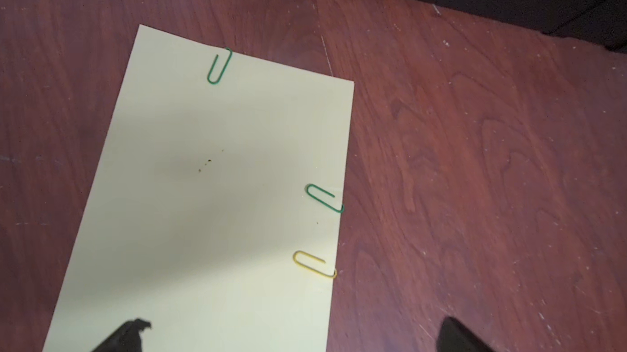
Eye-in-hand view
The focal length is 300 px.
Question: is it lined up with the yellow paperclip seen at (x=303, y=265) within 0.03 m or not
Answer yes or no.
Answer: no

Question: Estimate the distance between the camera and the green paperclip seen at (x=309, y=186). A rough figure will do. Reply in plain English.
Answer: Approximately 0.20 m.

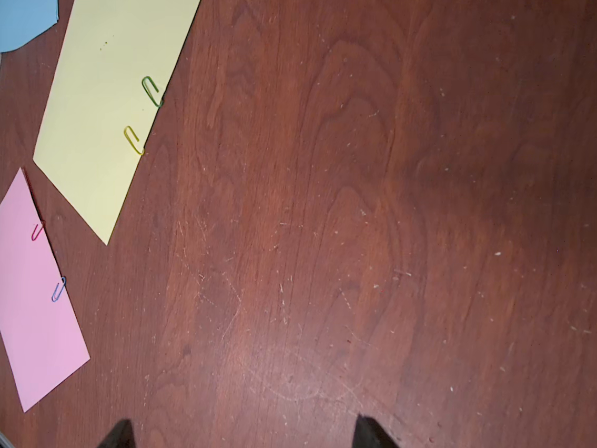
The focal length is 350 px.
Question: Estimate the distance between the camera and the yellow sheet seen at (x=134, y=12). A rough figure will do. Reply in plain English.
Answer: Approximately 0.28 m.

